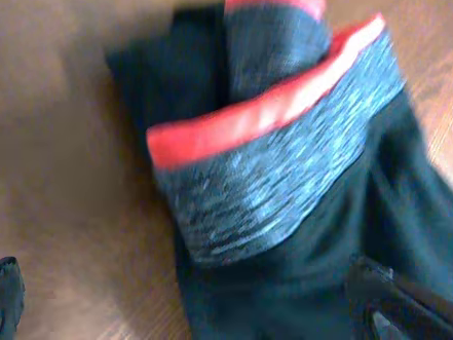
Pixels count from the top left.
Q1. How far must the jaws travel forward to reach the level of the black fabric located at (391, 216) (centimeters)? Return JSON.
A1. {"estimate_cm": 8.2}

Q2. To get my fingers lined up with the black fabric located at (391, 216), which way and how far do I move sideways (centimeters)? Return JSON. Count right as positive.
A2. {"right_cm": 11.6}

